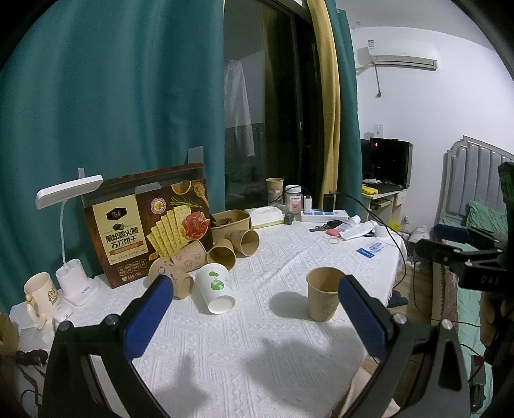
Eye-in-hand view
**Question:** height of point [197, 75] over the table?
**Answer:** 53.5 cm

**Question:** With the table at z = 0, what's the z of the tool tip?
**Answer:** 21.4 cm

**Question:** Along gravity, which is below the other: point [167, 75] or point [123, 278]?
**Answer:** point [123, 278]

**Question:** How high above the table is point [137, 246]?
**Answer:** 8.9 cm

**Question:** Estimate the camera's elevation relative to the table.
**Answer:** 29.4 cm

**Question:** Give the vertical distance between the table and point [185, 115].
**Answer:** 40.7 cm

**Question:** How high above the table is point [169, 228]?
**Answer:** 10.7 cm

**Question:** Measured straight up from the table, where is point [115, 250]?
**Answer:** 9.9 cm

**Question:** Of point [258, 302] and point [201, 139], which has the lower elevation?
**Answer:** point [258, 302]

